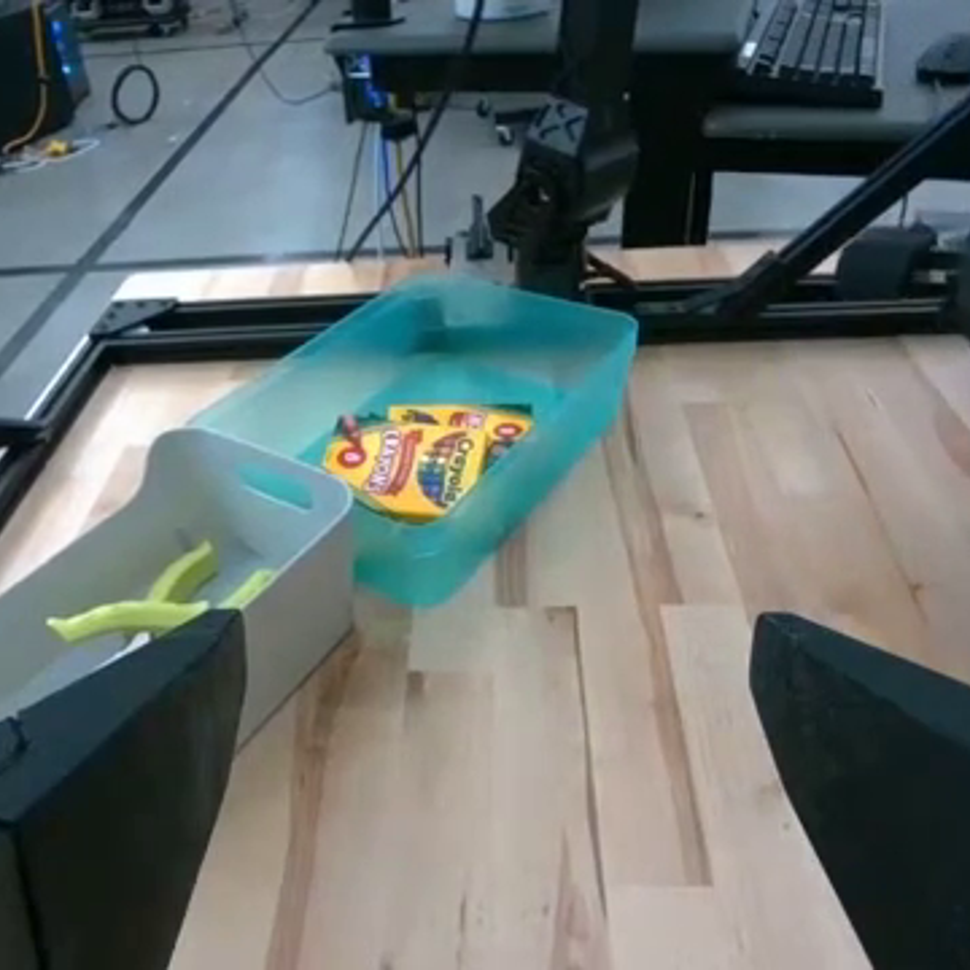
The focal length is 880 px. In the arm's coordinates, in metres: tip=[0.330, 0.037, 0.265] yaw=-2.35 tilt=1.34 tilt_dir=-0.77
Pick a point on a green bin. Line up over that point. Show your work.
Green bin: pixel (454, 443)
Going straight down, the gripper lands: below the picture
Error right in the picture ≈ -0.005 m
Error up in the picture ≈ 0.395 m
Picture right, in the arm's axes = (cos(yaw), sin(yaw)) = (cos(-2.35), sin(-2.35)) = (-0.703, -0.711)
Picture up, in the arm's axes = (-sin(yaw), cos(yaw)) = (0.711, -0.703)
Move = error right · picture right + error up · picture up = -0.005 · (-0.703, -0.711) + 0.395 · (0.711, -0.703) = (0.284, -0.274) m
Target = tip + move = (0.330, 0.037) + (0.284, -0.274) = (0.614, -0.237) m
Length of the move = √(0.284² + (-0.274)²) = 0.395 m
Lined up before the move (within 0.02 m)? 0.395 ≥ 0.02, so no
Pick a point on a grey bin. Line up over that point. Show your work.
Grey bin: pixel (133, 607)
Going straight down, the gripper lands: below the picture
Error right in the picture ≈ -0.169 m
Error up in the picture ≈ 0.249 m
Picture right, in the arm's axes = (cos(yaw), sin(yaw)) = (cos(-2.35), sin(-2.35)) = (-0.703, -0.711)
Picture up, in the arm's axes = (-sin(yaw), cos(yaw)) = (0.711, -0.703)
Move = error right · picture right + error up · picture up = -0.169 · (-0.703, -0.711) + 0.249 · (0.711, -0.703) = (0.296, -0.055) m
Target = tip + move = (0.330, 0.037) + (0.296, -0.055) = (0.626, -0.018) m
Length of the move = √(0.296² + (-0.055)²) = 0.301 m
Lined up before the move (within 0.02 m)? 0.301 ≥ 0.02, so no
